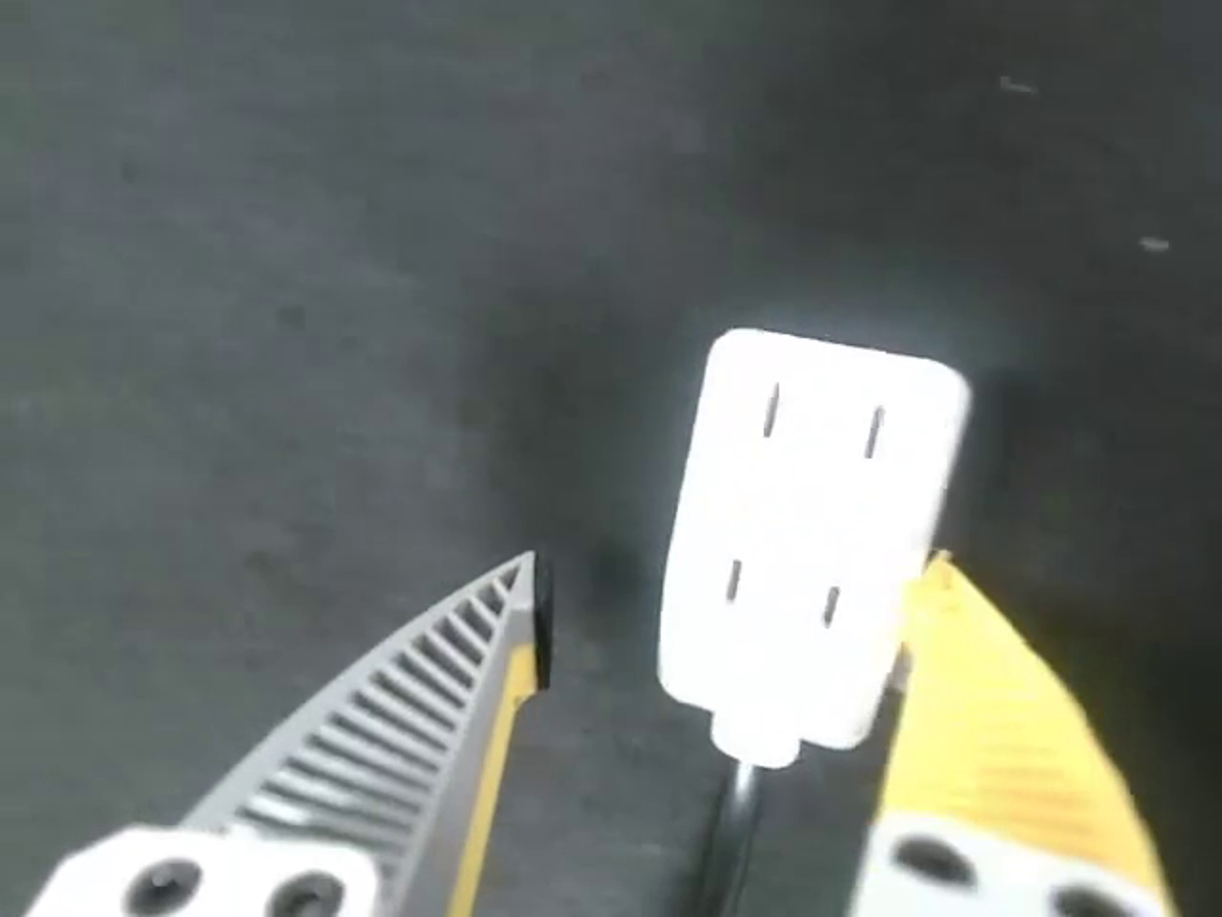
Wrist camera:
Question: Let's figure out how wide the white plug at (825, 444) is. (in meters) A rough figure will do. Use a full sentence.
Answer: The span of the white plug at (825, 444) from edge to edge is 0.03 meters.

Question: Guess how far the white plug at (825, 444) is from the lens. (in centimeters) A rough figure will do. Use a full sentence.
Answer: From the viewpoint of this photo, the white plug at (825, 444) is 10 centimeters away.

